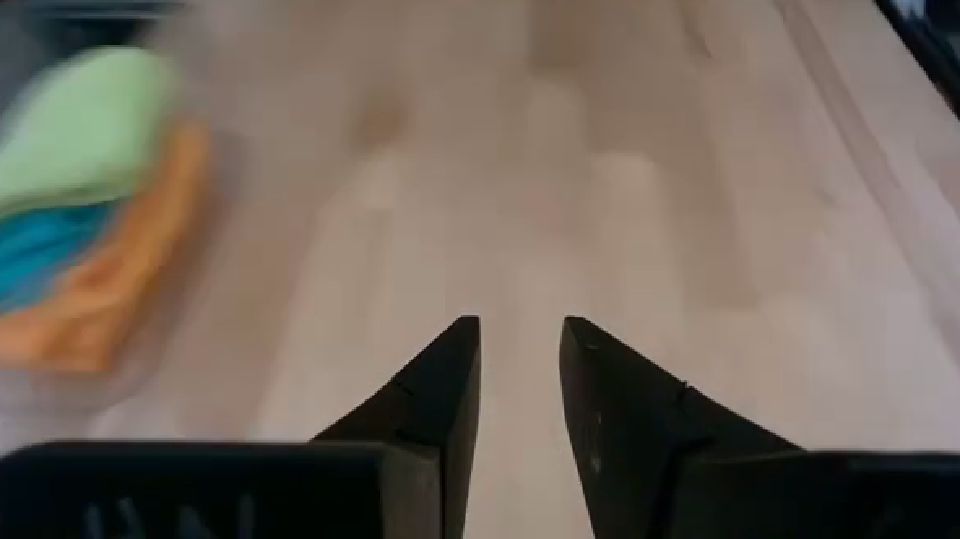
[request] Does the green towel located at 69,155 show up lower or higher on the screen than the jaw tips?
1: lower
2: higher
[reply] 2: higher
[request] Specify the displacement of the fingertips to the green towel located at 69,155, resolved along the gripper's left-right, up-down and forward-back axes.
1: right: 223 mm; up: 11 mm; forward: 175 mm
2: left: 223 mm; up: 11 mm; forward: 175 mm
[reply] 2: left: 223 mm; up: 11 mm; forward: 175 mm
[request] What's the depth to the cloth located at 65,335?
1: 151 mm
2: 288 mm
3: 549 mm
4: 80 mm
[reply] 2: 288 mm
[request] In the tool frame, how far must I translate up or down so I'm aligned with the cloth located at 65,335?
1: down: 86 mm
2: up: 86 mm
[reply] 1: down: 86 mm
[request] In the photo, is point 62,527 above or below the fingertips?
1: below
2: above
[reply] 1: below
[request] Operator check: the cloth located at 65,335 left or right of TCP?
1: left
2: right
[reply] 1: left
